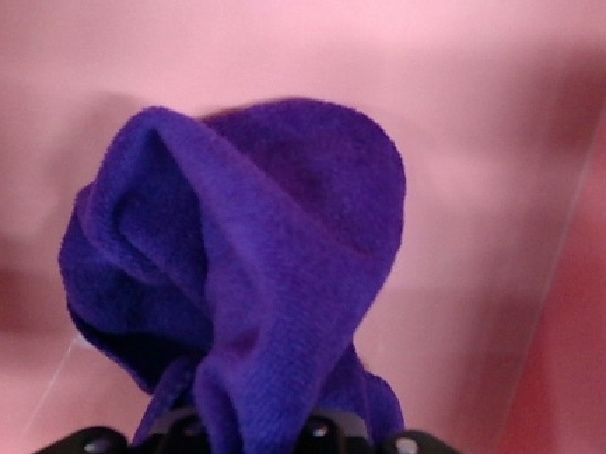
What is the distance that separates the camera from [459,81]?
0.17 meters

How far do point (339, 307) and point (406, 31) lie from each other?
0.293 ft

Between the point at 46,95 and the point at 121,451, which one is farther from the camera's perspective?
the point at 46,95

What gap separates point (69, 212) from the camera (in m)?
0.18

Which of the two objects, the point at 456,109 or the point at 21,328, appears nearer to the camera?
the point at 456,109

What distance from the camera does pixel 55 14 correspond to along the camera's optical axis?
0.493 ft

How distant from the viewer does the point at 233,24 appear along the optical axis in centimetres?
15.4

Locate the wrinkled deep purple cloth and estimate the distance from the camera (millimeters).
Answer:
(242, 275), 120 millimeters

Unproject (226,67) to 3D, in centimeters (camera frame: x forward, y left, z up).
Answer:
(16.0, 2.3, 4.8)

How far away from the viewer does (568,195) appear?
18.8 centimetres

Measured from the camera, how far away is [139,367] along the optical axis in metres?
0.17

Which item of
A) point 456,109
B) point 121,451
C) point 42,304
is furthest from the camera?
point 42,304

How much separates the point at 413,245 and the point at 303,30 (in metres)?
0.09

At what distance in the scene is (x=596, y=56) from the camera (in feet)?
0.54

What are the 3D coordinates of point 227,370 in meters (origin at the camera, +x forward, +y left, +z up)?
(0.111, 0.015, -0.029)

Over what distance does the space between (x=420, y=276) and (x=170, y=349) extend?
9.3cm

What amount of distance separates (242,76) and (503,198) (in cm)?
9.8

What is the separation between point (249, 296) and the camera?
11.7cm
